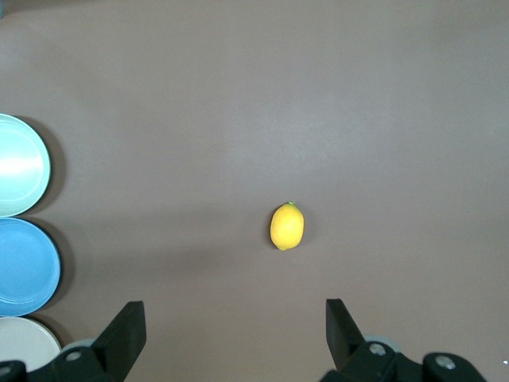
I need to know whether the lemon is narrow enough for fingers that open to 40 mm. Is it? no
Toward the blue plate at 29,254, how far does the lemon at 287,226 need to go in each camera direction: left/right, up/down, forward/back? (Unit: millimetres) A rough figure will do. 522 mm to the left, 62 mm down and 42 mm forward
